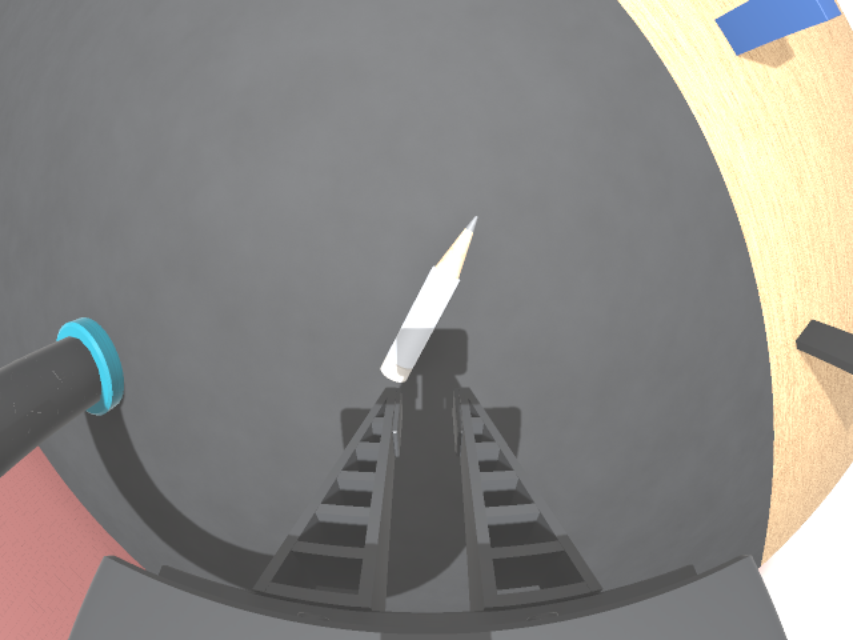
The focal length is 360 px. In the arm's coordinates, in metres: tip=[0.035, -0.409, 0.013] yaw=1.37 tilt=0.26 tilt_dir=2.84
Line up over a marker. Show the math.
Marker: pixel (427, 310)
Going straight down, the gripper lands at: (422, 321)
Error right in the image ≈ 0.002 m
Error up in the image ≈ 0.006 m
Image right, in the arm's axes = (cos(yaw), sin(yaw)) = (cos(1.37), sin(1.37)) = (0.199, 0.980)
Image up, in the arm's axes = (-sin(yaw), cos(yaw)) = (-0.980, 0.199)
Move = error right × image right + error up × image up = 0.002 × (0.199, 0.980) + 0.006 × (-0.980, 0.199) = (-0.005, 0.003) m
Target = tip + move = (0.035, -0.409) + (-0.005, 0.003) = (0.030, -0.406) m
Distance to move = √((-0.005)² + 0.003²) = 0.006 m
Lined up already (within 0.02 m)? 0.006 < 0.02, so yes
